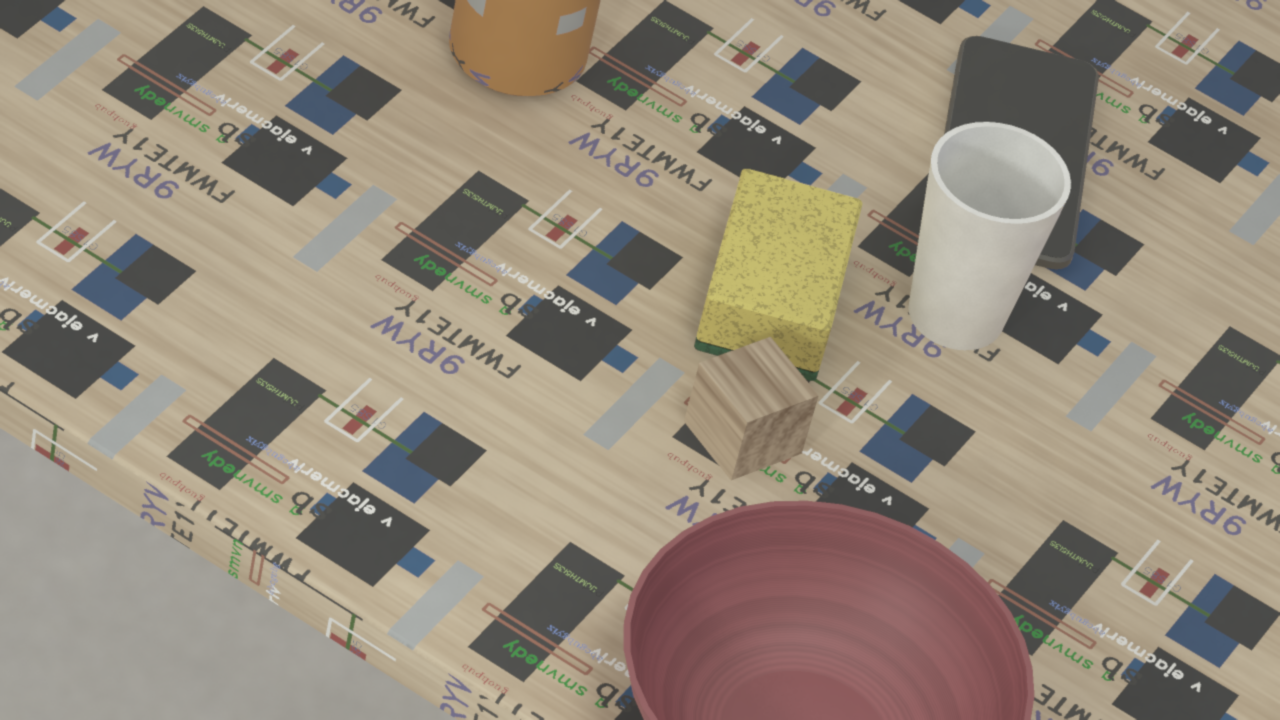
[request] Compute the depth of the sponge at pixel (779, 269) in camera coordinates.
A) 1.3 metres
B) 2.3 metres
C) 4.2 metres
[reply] B)
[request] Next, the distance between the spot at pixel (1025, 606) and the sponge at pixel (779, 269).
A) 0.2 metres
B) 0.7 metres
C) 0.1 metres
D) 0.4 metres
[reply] A)
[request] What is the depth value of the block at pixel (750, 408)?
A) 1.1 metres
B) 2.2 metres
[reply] B)
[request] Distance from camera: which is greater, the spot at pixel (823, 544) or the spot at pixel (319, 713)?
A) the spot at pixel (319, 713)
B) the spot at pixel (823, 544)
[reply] A)
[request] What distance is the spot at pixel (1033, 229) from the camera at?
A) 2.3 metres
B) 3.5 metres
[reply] A)
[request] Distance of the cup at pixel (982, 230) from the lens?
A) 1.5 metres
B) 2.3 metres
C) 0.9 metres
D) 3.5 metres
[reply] B)
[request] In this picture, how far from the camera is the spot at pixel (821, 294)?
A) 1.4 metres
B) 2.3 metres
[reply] B)
